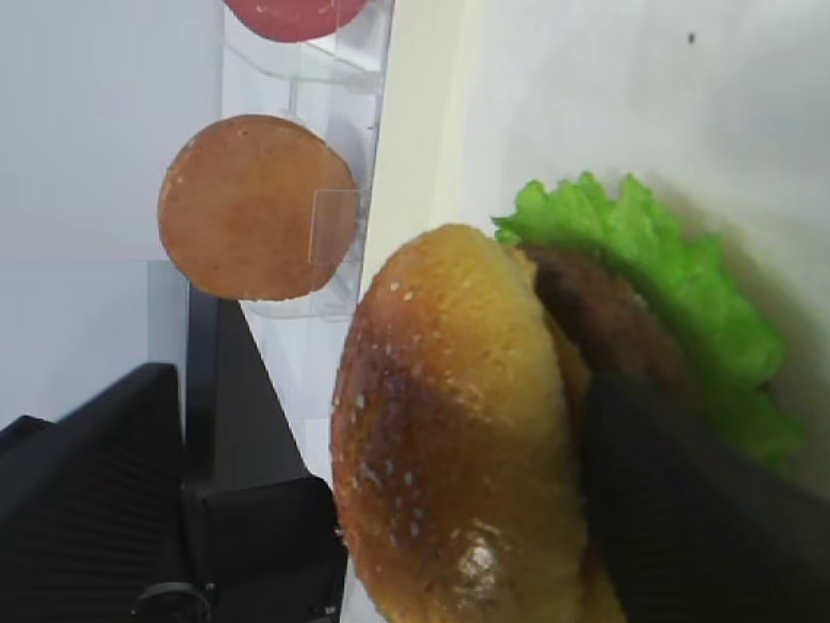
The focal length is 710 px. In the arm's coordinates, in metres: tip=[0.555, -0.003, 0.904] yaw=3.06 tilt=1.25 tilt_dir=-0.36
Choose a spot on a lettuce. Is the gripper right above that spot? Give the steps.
Lettuce: at (732, 350)
Going straight down, the gripper lands at: (444, 397)
Offset right in the image ≈ 0.013 m
Offset up in the image ≈ 0.008 m
Image right, in the arm's axes = (cos(yaw), sin(yaw)) = (cos(3.06), sin(3.06)) = (-0.997, 0.082)
Image up, in the arm's axes = (-sin(yaw), cos(yaw)) = (-0.082, -0.997)
Move = offset right * image right + offset up * image up = 0.013 * (-0.997, 0.082) + 0.008 * (-0.082, -0.997) = (-0.014, -0.007) m
New position = tip + move = (0.555, -0.003) + (-0.014, -0.007) = (0.541, -0.010) m
Distance to move = sqrt((-0.014)^2 + (-0.007)^2) = 0.016 m
Lined up (within 0.02 m)? 0.016 < 0.02, so yes
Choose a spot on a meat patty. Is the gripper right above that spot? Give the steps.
Meat patty: at (619, 337)
Going straight down, the gripper lands at: (444, 397)
Offset right in the image ≈ 0.002 m
Offset up in the image ≈ 0.009 m
Image right, in the arm's axes = (cos(yaw), sin(yaw)) = (cos(3.06), sin(3.06)) = (-0.997, 0.082)
Image up, in the arm's axes = (-sin(yaw), cos(yaw)) = (-0.082, -0.997)
Move = offset right * image right + offset up * image up = 0.002 * (-0.997, 0.082) + 0.009 * (-0.082, -0.997) = (-0.003, -0.009) m
New position = tip + move = (0.555, -0.003) + (-0.003, -0.009) = (0.552, -0.012) m
Distance to move = sqrt((-0.003)^2 + (-0.009)^2) = 0.009 m
Lined up (within 0.02 m)? 0.009 < 0.02, so yes
